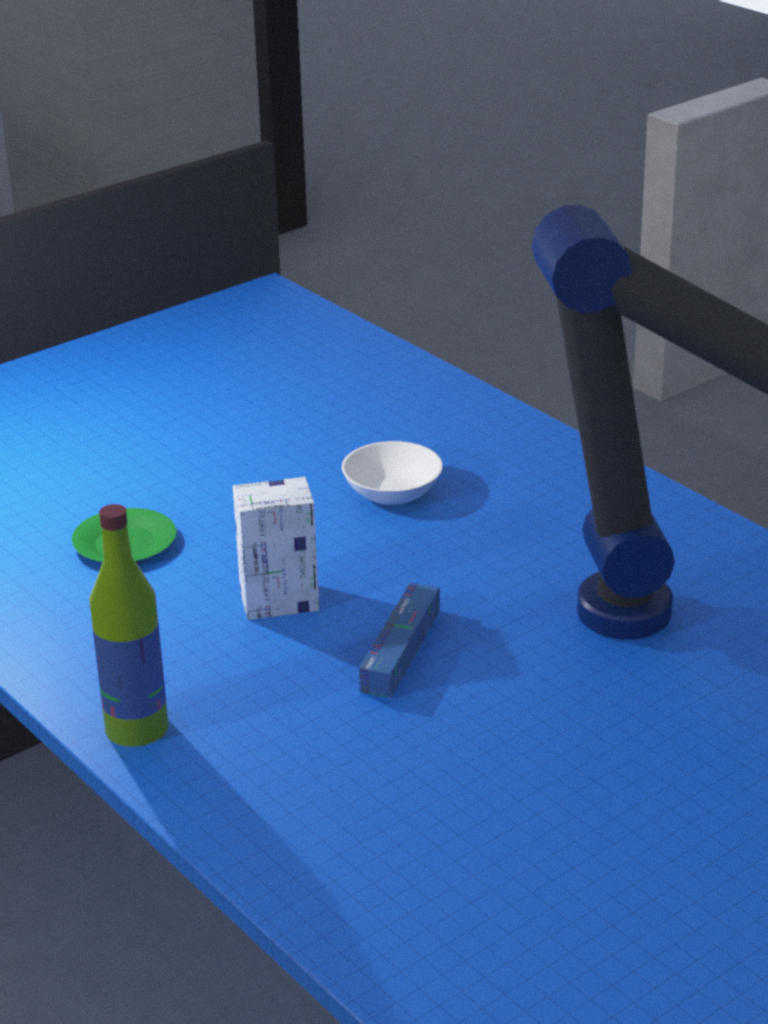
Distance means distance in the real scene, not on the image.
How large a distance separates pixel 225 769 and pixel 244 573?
0.313 metres

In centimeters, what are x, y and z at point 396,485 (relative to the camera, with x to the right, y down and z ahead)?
(1.8, -3.8, 271.7)

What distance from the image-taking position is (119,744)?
2.220 meters

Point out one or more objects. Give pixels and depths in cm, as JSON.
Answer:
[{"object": "box", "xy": [276, 547], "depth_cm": 239.0}, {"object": "bowl", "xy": [392, 471], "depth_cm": 274.0}]

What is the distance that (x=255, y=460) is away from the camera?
2.797m

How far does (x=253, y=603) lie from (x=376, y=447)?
41.0cm

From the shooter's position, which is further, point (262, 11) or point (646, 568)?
point (262, 11)

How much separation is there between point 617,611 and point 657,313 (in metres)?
0.426

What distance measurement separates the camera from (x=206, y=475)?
2762 millimetres

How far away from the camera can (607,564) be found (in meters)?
2.325

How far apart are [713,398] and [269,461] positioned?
2.036 metres

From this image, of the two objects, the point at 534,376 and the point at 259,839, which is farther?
the point at 534,376

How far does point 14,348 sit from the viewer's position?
10.149ft

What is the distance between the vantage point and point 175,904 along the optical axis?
121.92 inches

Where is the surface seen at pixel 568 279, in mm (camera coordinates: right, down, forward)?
(207, -261, 2117)

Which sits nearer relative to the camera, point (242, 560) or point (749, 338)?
point (749, 338)

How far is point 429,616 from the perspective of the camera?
240.0 centimetres

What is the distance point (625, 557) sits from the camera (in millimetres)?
2324
